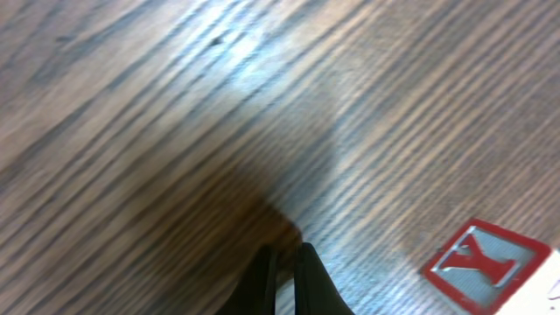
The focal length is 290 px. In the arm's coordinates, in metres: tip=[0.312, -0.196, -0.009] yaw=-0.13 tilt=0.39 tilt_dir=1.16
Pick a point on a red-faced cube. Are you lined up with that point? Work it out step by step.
Red-faced cube: pixel (493, 270)
Where the gripper would land: (277, 255)
Gap right in the image ≈ 0.068 m
Gap up in the image ≈ -0.001 m
Image right, in the arm's axes = (cos(yaw), sin(yaw)) = (cos(-0.13), sin(-0.13)) = (0.992, -0.130)
Image up, in the arm's axes = (-sin(yaw), cos(yaw)) = (0.130, 0.992)
Move = gap right · image right + gap up · image up = 0.068 · (0.992, -0.130) + (-0.001) · (0.130, 0.992) = (0.067, -0.010) m
New position = tip + move = (0.312, -0.196) + (0.067, -0.010) = (0.379, -0.206) m
Distance to move = √(0.067² + (-0.010)²) = 0.068 m
Lined up (within 0.02 m)? 0.068 ≥ 0.02, so no
